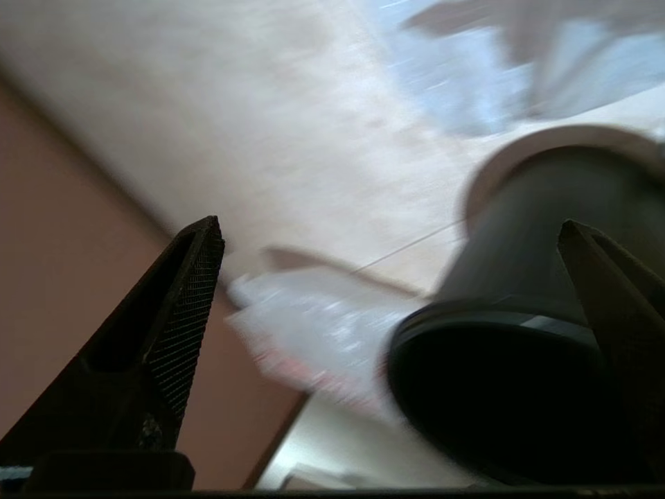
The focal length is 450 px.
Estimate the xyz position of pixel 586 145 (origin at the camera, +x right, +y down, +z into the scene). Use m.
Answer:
(0.261, -0.107, 0.441)

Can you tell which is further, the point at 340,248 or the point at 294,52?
the point at 340,248

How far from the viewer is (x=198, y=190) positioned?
33.47 inches

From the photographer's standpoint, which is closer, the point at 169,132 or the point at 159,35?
the point at 159,35

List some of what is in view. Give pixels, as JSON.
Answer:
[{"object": "bin", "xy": [537, 332]}]

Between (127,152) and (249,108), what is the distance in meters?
0.350

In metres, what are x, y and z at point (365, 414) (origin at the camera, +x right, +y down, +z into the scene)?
(0.078, 0.392, 1.056)

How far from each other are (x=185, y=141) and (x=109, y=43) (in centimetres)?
17.9

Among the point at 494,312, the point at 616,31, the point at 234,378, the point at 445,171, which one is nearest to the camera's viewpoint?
the point at 494,312

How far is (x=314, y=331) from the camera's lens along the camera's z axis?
738 millimetres

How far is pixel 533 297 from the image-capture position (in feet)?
0.901

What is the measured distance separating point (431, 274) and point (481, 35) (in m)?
0.338

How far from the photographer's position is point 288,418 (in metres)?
0.943

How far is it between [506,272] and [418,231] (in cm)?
31.4

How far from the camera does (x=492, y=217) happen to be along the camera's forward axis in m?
0.413

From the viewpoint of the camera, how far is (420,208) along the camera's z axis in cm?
60.2

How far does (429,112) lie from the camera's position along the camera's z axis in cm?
51.6

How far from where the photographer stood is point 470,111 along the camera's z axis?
0.487 metres
